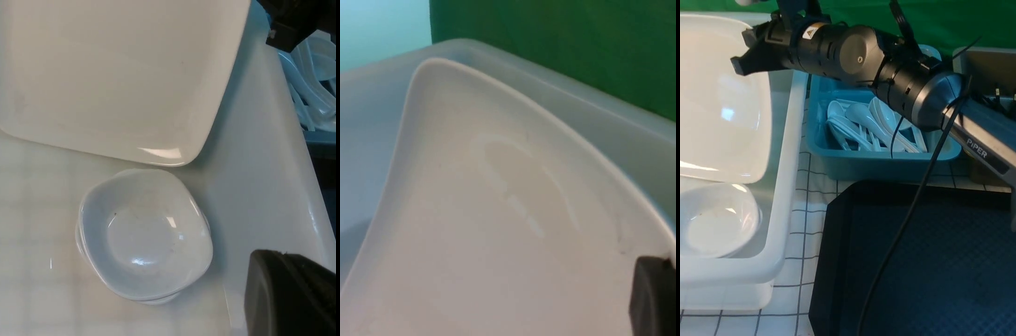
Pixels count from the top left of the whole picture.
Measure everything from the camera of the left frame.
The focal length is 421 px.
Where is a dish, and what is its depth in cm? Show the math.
Pixel: (145, 233)
Edge pixels: (106, 180), (181, 289)
Span in the image = √((181 − 106)² + (289 − 180)²) = 132 px
Real span ≈ 13.3 cm
Distance from the camera = focal length × real span ÷ span in the image = 421 × 13.3 ÷ 132 = 42.4 cm
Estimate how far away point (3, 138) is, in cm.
46.3
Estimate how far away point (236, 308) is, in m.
0.42
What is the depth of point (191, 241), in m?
0.44
